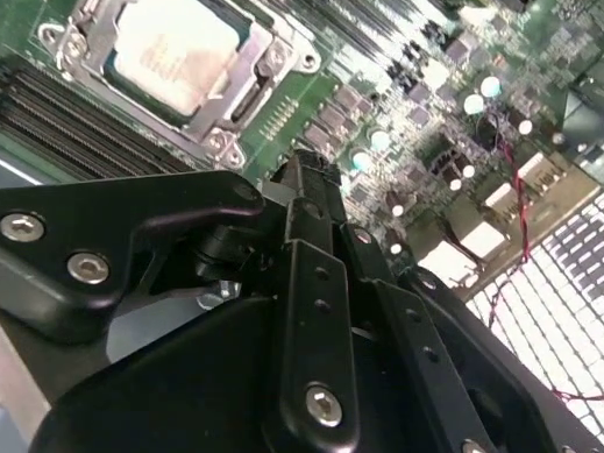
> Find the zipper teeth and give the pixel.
No zipper teeth in view
